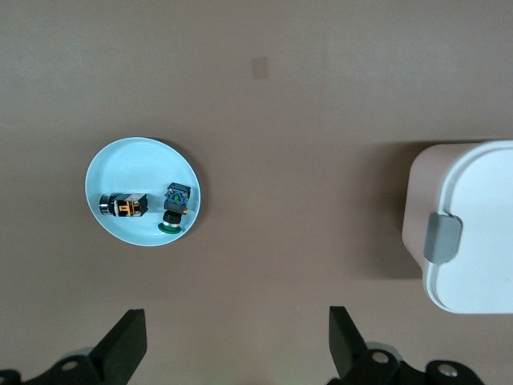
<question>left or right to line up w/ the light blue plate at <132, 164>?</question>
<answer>left</answer>
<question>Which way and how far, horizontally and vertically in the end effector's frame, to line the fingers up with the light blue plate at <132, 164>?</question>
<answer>left by 19.6 cm; up by 8.3 cm</answer>
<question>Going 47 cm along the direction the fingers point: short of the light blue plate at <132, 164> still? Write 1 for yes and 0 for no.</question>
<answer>0</answer>
